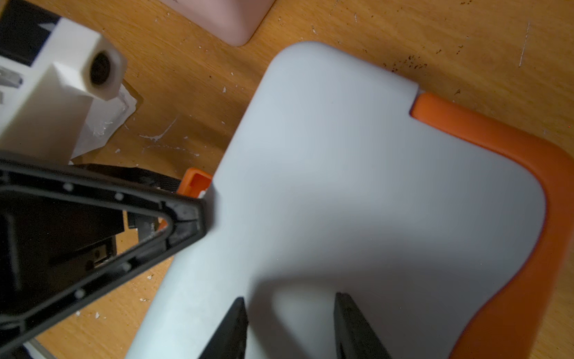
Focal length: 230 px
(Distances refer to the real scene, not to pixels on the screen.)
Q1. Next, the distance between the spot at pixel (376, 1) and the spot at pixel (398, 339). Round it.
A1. About 32 cm apart.

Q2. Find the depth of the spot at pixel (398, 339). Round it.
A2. The spot at pixel (398, 339) sits about 9 cm away.

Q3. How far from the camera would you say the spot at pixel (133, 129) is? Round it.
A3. Approximately 28 cm.

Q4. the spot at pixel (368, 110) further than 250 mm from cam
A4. no

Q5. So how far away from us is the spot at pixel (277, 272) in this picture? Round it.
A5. That's 10 cm.

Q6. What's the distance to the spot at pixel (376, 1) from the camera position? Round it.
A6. Depth: 27 cm.

